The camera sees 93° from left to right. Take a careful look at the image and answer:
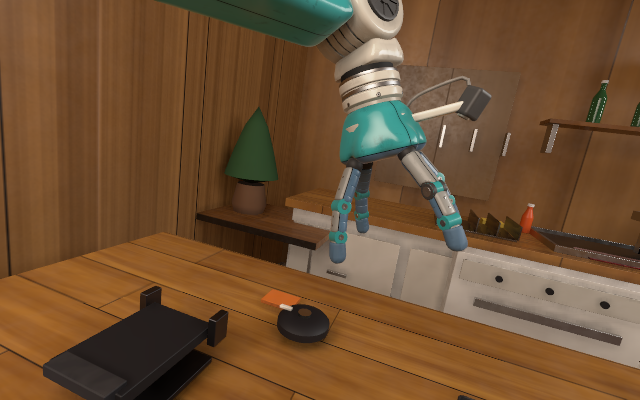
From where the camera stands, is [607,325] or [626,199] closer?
[607,325]

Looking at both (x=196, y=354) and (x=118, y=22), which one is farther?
(x=118, y=22)

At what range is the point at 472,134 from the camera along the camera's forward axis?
2.313 m

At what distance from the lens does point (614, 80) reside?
2072 millimetres

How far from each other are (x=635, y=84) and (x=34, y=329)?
10.473 ft

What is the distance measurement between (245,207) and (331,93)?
1.431 meters

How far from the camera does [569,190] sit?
7.346ft

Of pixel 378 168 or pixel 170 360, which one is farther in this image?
pixel 378 168

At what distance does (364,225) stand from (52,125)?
116.4 cm

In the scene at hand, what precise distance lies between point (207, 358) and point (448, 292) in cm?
129.7

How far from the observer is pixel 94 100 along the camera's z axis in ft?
3.641

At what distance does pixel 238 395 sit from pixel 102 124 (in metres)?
1.145

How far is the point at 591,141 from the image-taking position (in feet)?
7.080

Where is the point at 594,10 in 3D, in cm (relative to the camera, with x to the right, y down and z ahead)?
(186.2, -128.6, 205.6)

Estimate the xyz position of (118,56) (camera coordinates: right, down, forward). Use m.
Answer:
(-0.771, -0.549, 1.160)

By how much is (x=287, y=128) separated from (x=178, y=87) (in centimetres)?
126.5

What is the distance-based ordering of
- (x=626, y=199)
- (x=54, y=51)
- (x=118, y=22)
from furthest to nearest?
(x=626, y=199) > (x=118, y=22) > (x=54, y=51)

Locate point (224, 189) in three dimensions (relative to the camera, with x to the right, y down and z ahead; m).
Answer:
(-0.619, -0.068, 1.964)

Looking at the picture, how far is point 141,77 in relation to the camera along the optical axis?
1.266m

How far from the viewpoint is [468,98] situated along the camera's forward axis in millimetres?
264

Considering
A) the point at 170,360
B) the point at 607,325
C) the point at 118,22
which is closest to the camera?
the point at 170,360

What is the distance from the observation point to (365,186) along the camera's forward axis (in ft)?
1.146

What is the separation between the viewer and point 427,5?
7.788 ft
